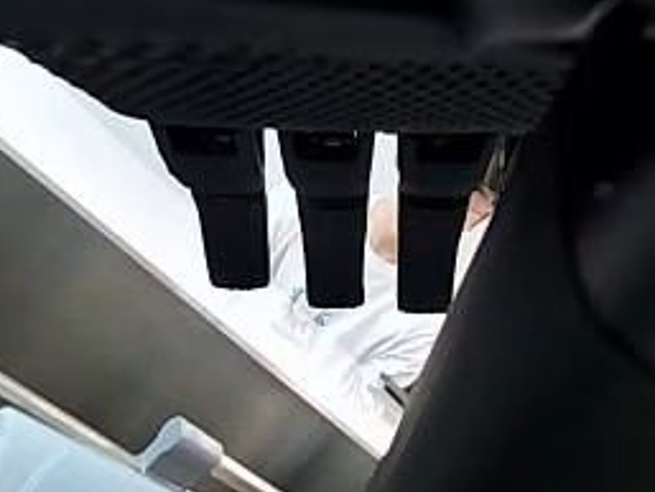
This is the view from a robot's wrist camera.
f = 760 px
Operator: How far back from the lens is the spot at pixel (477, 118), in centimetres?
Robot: 8 cm, roughly.
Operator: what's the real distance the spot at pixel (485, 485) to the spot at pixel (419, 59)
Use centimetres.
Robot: 3 cm or so.
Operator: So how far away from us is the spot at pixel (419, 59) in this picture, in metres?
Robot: Its depth is about 0.06 m.
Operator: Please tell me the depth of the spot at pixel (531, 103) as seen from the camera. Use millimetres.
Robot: 72 mm or so.
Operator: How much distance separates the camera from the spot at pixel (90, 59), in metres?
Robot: About 0.07 m.
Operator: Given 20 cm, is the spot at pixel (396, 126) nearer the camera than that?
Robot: yes
